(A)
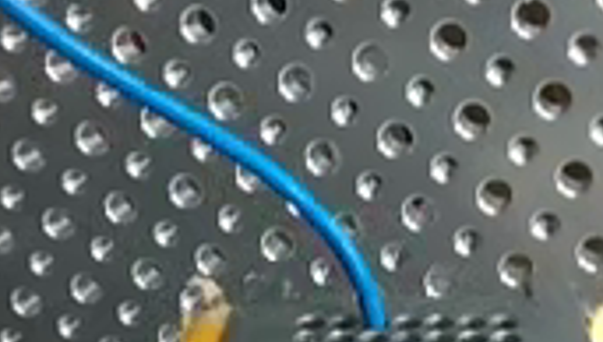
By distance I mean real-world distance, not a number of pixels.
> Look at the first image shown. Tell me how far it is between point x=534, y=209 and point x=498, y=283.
2.3 cm
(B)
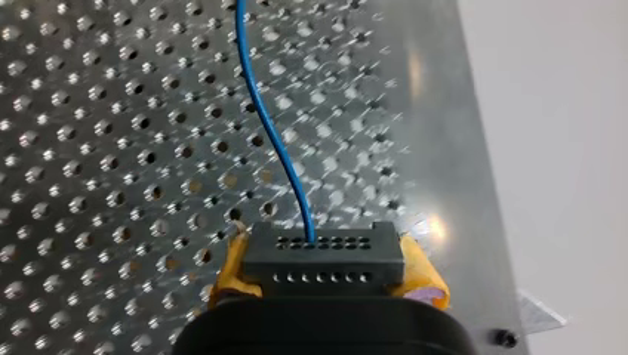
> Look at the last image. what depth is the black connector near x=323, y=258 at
11.2 cm
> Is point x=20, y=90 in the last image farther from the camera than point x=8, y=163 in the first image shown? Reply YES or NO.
NO
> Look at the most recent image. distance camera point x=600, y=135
27.7 cm
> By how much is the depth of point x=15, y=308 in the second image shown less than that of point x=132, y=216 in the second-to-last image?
5.6 cm
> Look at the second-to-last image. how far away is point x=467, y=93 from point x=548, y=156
2.5 cm
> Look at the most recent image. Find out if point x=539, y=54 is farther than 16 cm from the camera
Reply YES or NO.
YES
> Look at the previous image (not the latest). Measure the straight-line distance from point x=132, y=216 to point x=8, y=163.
3.7 cm
